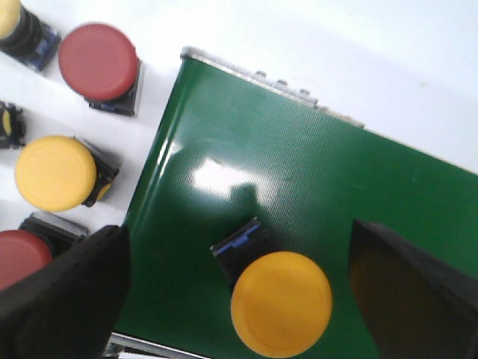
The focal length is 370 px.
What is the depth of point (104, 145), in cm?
25.9
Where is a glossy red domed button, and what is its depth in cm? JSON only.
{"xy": [98, 60], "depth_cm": 18.7}
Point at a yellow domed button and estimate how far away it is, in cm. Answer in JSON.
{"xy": [56, 172], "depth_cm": 18.5}
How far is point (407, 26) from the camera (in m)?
0.295
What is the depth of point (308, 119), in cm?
21.0
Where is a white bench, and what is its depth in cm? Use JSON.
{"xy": [358, 53], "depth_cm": 28.8}
